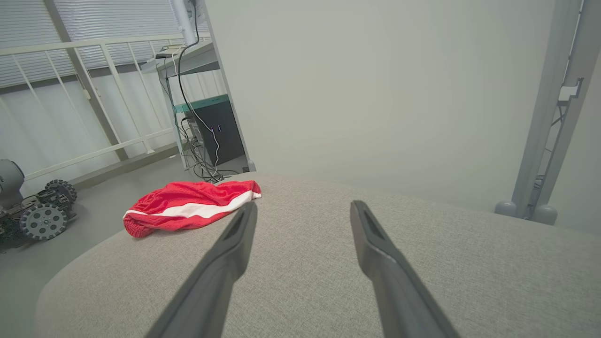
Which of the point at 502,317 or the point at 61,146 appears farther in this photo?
the point at 61,146

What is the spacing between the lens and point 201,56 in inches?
39.76

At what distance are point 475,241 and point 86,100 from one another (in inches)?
92.66

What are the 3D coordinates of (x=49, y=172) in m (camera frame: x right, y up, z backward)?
(-1.841, -0.042, -1.614)

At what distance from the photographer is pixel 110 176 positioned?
5.987 feet

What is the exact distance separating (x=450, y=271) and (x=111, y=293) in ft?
1.37

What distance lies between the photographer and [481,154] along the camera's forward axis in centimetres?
52.5

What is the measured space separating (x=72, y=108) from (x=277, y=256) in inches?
85.87

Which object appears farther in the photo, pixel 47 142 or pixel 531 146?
pixel 47 142

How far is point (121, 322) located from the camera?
25.4 centimetres

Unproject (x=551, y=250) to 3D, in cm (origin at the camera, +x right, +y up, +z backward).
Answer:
(27.8, -9.3, -24.4)

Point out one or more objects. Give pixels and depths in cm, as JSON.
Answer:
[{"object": "garment", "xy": [187, 208], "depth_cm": 42.1}]

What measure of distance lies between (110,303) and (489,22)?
76.7 centimetres

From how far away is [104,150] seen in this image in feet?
5.83

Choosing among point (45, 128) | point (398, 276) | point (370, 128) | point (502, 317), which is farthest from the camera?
point (45, 128)

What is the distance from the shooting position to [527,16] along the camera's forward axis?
392mm

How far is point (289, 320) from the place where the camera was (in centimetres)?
21.5

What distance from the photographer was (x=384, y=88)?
598mm
